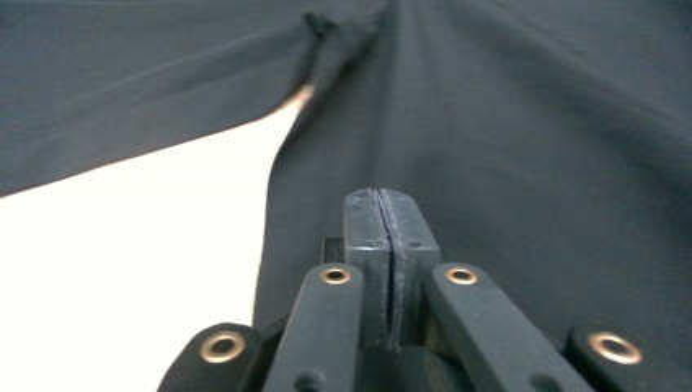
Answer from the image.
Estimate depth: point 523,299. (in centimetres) 13.1 cm.
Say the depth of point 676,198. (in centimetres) 15.7 cm.
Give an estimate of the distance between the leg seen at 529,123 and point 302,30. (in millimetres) 141 mm.
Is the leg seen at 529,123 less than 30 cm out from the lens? Yes.
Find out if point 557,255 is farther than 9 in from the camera No.
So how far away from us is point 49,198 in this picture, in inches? 6.6 in.
